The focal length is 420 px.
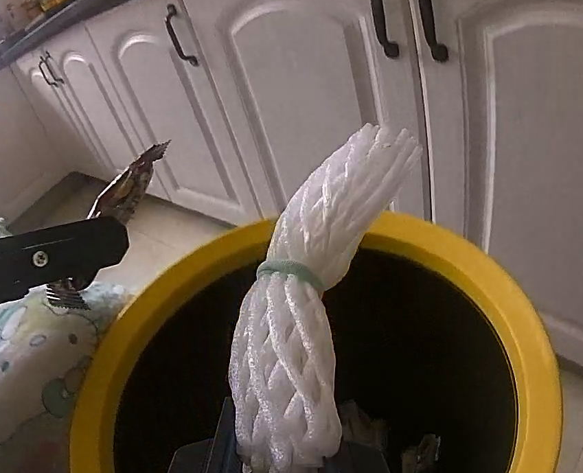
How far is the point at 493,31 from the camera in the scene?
0.365m

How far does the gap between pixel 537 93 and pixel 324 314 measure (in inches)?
15.79

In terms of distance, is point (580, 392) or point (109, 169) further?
point (109, 169)

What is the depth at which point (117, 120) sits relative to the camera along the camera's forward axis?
1.080 m

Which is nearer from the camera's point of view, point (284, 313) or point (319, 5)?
point (284, 313)

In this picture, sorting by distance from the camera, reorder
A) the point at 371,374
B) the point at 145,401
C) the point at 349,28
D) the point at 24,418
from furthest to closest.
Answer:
the point at 349,28 > the point at 371,374 > the point at 145,401 > the point at 24,418

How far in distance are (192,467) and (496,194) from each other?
0.515m

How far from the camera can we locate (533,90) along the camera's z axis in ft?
1.236

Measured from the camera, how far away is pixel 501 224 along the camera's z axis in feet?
1.699

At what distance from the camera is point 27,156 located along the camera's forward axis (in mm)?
1506

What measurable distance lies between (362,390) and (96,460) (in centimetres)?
25.5

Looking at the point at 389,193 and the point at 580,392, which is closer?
the point at 389,193

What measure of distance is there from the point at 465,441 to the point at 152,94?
89.5 centimetres

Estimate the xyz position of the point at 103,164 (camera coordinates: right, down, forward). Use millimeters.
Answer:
(-661, -277, 1389)

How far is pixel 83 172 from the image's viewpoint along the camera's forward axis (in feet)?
5.252

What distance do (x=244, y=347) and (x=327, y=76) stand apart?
0.517m

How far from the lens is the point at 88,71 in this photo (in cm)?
98.8

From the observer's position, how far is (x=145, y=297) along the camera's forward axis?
278mm

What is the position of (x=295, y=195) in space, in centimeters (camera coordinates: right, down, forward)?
(0.2, -1.5, 15.1)

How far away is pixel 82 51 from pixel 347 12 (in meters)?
0.804

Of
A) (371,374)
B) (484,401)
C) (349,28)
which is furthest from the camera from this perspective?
(349,28)

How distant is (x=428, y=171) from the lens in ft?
1.830

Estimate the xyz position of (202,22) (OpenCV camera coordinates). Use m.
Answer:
(-0.140, -0.360, 0.627)
